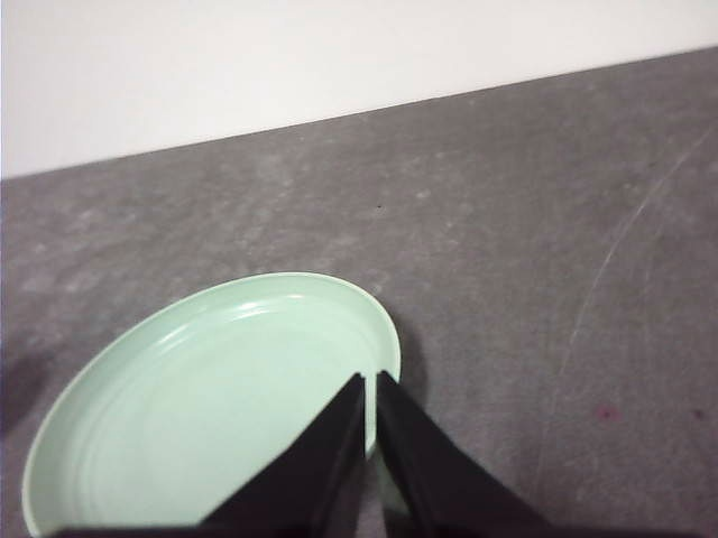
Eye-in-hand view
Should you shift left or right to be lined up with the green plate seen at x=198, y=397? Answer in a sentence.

To center on the green plate, the arm must translate left.

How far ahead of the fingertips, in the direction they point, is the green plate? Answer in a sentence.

Along where the gripper points, the separation between its tips and the green plate is 5.8 inches.

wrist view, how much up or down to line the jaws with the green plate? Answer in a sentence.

In the tool frame, the up-or-down offset from the tool line to the green plate is 4.2 inches down.

